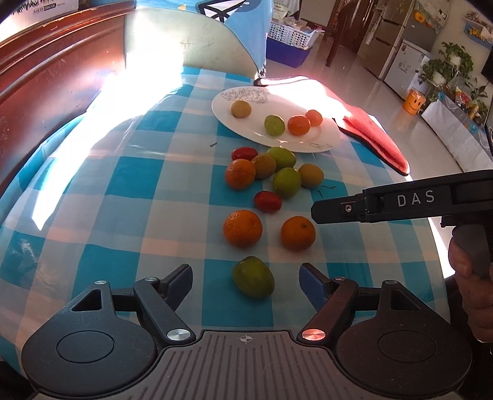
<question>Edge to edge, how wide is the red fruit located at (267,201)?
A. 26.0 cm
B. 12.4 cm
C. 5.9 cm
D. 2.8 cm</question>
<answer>D. 2.8 cm</answer>
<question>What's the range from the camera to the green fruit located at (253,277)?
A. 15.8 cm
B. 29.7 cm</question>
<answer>A. 15.8 cm</answer>
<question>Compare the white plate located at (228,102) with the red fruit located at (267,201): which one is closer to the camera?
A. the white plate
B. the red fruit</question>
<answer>B. the red fruit</answer>
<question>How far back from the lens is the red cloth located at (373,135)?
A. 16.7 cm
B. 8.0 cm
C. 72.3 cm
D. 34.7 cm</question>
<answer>D. 34.7 cm</answer>
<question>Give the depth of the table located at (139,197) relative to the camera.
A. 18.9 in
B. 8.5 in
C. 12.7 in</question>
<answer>B. 8.5 in</answer>
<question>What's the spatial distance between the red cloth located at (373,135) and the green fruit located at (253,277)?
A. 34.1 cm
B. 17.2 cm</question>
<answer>A. 34.1 cm</answer>
